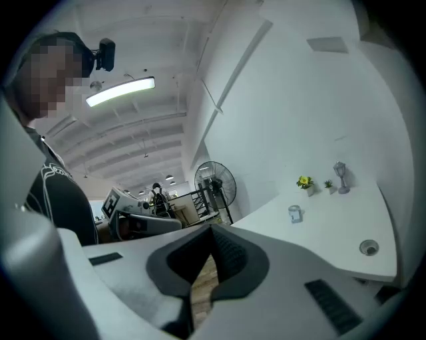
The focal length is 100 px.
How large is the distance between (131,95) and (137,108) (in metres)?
0.415

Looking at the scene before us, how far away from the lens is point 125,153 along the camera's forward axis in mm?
3405

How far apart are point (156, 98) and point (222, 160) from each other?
2.322 metres

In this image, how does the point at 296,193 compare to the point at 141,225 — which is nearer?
the point at 141,225

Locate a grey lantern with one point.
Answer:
(340, 176)

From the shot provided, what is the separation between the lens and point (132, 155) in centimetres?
359.7

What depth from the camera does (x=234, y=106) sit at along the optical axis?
1.074 m

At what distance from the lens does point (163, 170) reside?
4815 mm

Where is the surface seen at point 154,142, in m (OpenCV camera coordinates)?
(-2.364, -1.186, 3.669)

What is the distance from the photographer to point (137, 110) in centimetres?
200.5

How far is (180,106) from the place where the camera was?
2.515 m

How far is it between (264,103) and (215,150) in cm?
125.3

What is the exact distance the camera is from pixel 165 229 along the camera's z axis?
0.492 ft

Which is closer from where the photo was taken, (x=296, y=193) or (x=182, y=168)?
(x=296, y=193)

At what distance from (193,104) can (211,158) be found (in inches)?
54.53

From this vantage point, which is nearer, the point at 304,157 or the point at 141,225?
the point at 141,225

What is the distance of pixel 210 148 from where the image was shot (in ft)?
6.750

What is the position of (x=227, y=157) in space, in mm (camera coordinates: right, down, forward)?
(227, -230, 1570)
